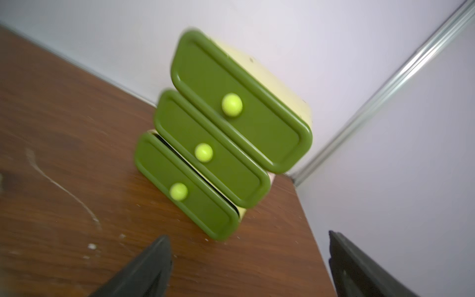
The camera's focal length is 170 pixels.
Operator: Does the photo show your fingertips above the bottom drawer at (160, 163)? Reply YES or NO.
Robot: NO
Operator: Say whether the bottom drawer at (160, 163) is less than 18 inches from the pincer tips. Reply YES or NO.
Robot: YES
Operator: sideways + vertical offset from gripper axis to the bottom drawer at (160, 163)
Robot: 5.1 inches left, 1.9 inches down
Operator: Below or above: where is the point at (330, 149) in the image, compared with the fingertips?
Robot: above
